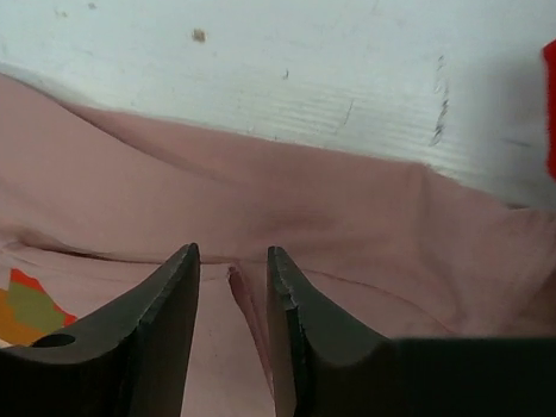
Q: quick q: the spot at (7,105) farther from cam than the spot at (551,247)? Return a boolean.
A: True
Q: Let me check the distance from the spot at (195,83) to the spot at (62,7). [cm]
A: 7.8 centimeters
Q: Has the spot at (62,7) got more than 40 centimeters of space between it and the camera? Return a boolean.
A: False
